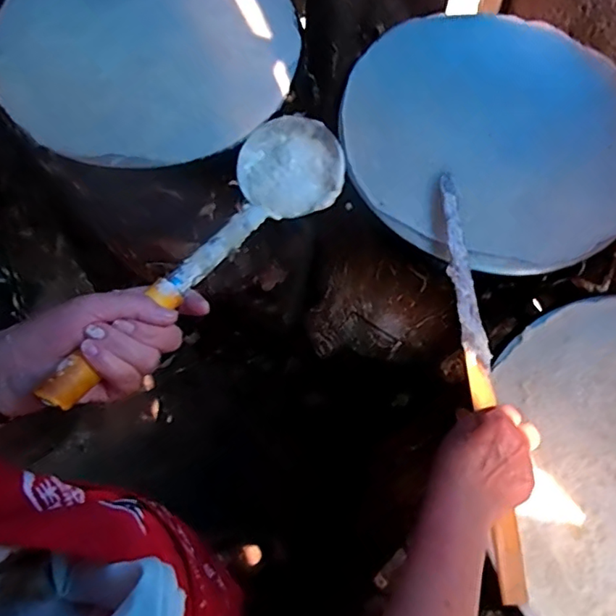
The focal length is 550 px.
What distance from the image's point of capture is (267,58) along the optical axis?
690mm

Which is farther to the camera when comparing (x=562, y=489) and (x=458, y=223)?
(x=458, y=223)

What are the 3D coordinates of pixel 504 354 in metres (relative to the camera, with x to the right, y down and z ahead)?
(0.208, 0.050, 0.581)

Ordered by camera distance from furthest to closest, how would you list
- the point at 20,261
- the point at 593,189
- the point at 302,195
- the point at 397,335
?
the point at 20,261, the point at 397,335, the point at 593,189, the point at 302,195

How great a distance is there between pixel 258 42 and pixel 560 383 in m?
0.545

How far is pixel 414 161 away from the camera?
2.182ft

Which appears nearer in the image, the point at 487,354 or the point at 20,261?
the point at 487,354

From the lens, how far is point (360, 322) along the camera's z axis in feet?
3.099

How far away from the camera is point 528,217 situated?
2.118 feet

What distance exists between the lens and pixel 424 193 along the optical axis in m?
0.641

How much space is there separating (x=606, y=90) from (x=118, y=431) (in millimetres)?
1230

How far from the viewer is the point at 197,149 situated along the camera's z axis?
0.645 metres

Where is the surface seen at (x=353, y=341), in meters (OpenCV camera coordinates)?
(0.090, 0.067, 1.081)

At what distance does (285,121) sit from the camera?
1.741ft

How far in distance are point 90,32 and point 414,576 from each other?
713 mm

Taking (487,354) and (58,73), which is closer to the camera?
(487,354)

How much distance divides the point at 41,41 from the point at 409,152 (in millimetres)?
492

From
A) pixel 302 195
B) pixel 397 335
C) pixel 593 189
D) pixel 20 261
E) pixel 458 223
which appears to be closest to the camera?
pixel 302 195

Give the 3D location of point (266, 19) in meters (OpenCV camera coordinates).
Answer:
(-0.055, -0.379, 0.717)

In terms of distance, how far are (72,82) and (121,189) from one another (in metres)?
0.140

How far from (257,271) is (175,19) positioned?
474mm

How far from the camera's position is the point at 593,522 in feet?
1.699

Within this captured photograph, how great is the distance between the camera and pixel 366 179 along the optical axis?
649 millimetres
